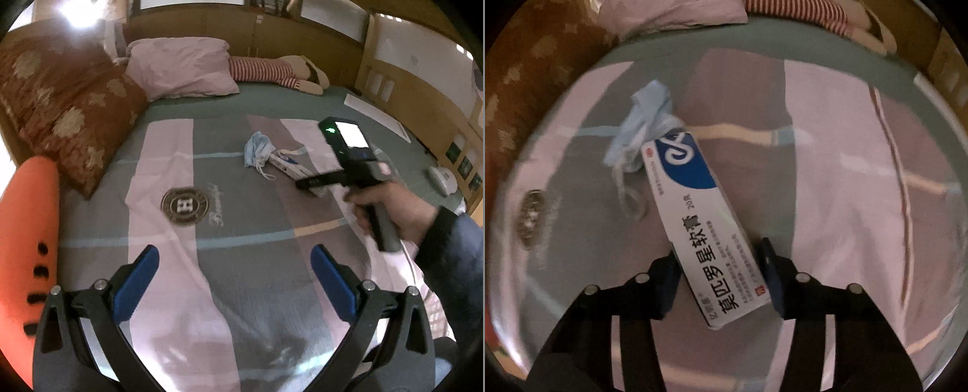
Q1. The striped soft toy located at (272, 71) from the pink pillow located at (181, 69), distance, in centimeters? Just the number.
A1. 50.0

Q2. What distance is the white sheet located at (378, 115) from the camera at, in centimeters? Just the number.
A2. 86.4

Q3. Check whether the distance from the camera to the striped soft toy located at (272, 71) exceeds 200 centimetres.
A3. No

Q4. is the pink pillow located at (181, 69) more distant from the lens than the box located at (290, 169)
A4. Yes

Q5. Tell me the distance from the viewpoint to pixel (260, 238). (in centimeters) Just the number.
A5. 27.6

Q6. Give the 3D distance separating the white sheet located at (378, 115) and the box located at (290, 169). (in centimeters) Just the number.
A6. 108.5

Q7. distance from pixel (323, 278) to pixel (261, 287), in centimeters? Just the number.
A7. 15.1

